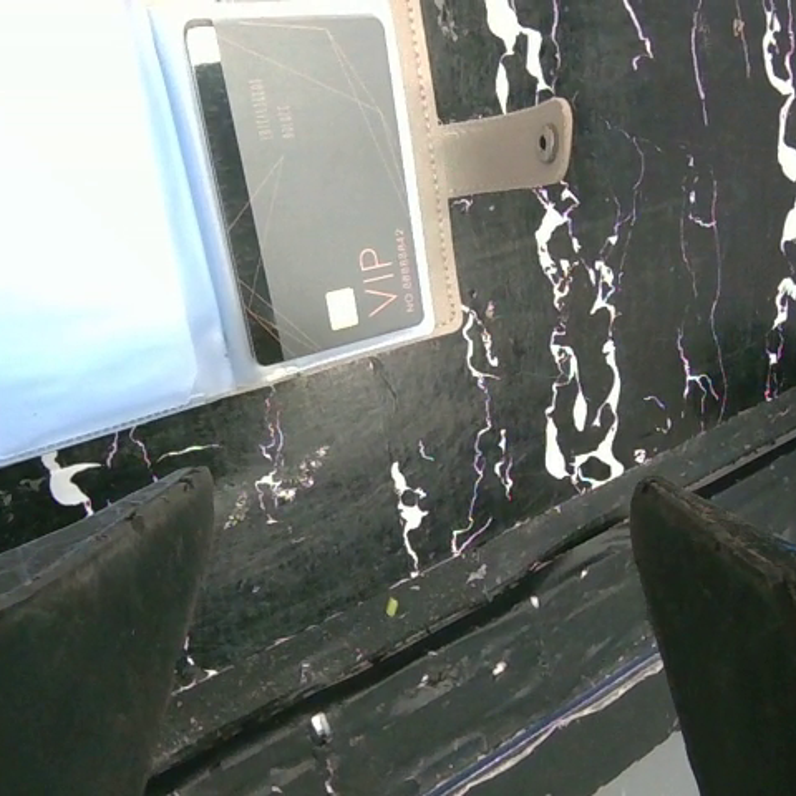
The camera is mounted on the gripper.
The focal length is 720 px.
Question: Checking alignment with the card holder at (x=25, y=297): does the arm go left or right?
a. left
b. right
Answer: a

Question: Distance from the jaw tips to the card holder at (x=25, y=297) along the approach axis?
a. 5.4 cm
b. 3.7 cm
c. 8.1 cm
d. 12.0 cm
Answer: b

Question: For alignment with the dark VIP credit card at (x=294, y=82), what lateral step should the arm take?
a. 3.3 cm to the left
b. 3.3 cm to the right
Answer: a

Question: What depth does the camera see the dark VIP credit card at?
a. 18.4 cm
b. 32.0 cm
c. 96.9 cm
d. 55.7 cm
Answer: a

